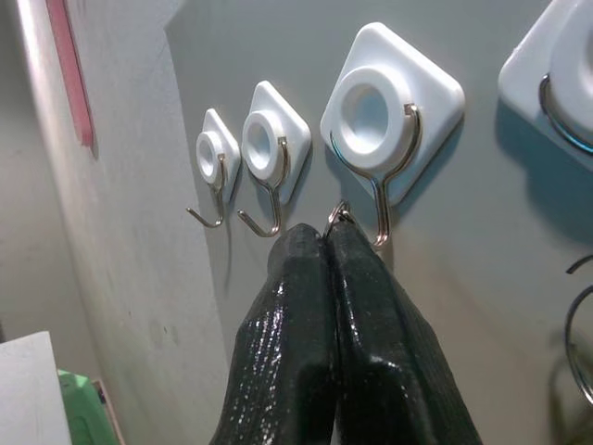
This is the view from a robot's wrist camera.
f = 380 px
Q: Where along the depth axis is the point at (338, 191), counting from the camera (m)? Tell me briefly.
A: The point at (338, 191) appears at a camera distance of 0.132 meters.
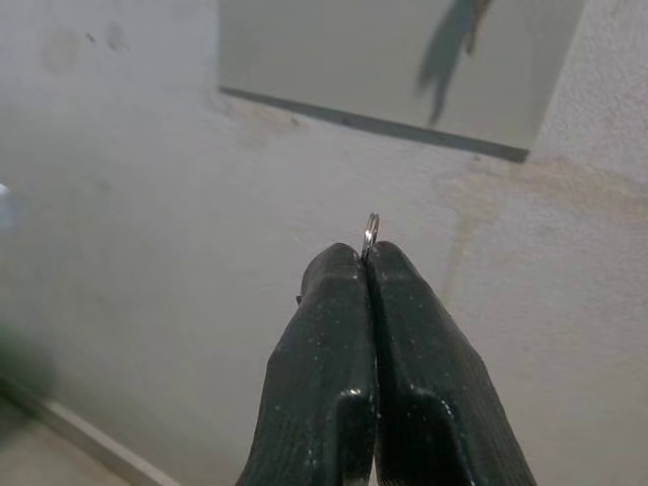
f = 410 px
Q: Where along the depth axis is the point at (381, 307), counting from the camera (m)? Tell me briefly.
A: The point at (381, 307) appears at a camera distance of 0.070 meters.
